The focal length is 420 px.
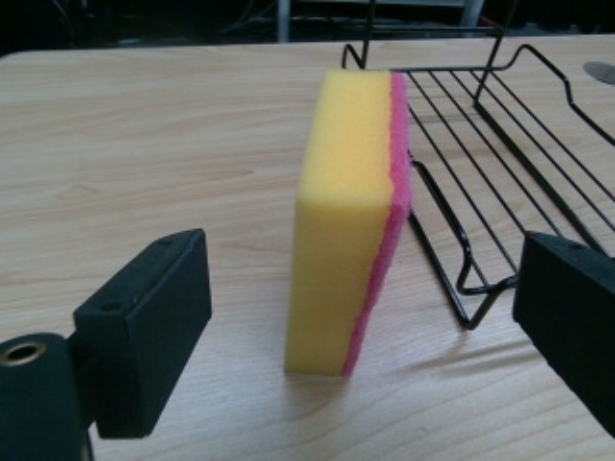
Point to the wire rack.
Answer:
(558,171)

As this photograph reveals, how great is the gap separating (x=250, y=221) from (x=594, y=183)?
0.242 meters

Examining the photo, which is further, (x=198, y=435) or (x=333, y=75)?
(x=198, y=435)

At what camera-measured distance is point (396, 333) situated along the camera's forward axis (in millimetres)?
202

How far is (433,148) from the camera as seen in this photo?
30.1cm

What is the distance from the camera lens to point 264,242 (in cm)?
23.3

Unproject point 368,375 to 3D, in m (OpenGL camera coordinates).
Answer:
(0.028, -0.066, -0.187)

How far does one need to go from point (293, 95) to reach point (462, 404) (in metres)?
0.252

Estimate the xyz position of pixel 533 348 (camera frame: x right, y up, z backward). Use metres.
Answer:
(0.112, -0.058, -0.200)

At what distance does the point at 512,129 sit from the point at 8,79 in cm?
39.1

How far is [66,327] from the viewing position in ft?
0.632

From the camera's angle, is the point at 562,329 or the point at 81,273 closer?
the point at 562,329

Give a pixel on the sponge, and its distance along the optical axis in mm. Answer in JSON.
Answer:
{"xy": [350, 216], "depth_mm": 108}

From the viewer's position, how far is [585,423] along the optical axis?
178 mm

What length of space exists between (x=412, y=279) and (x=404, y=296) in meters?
0.013

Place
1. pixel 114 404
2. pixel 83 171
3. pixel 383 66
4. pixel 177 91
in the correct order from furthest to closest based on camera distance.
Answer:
pixel 383 66
pixel 177 91
pixel 83 171
pixel 114 404

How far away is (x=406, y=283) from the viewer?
0.221 metres

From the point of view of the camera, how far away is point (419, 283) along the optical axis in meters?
0.222

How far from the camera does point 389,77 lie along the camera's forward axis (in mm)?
145
